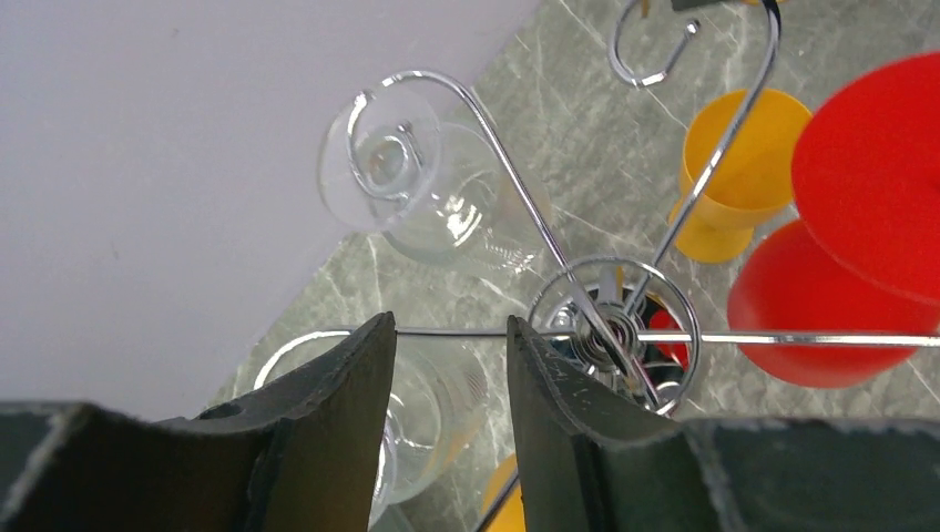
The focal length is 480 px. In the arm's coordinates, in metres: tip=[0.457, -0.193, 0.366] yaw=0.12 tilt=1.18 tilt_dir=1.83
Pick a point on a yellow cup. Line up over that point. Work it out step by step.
Yellow cup: pixel (748, 193)
Spot straight below the gripper: (573, 379)
Offset right in the image ~ 0.146 m
Offset up in the image ~ 0.128 m
Image right, in the arm's axes = (cos(yaw), sin(yaw)) = (cos(0.12), sin(0.12)) = (0.993, 0.120)
Image up, in the arm's axes = (-sin(yaw), cos(yaw)) = (-0.120, 0.993)
Move = offset right * image right + offset up * image up = 0.146 * (0.993, 0.120) + 0.128 * (-0.120, 0.993) = (0.130, 0.145) m
Target = tip + move = (0.457, -0.193) + (0.130, 0.145) = (0.587, -0.048) m
Length of the move = sqrt(0.130**2 + 0.145**2) = 0.195 m
Lined up before the move (within 0.02 m)? 0.195 >= 0.02, so no
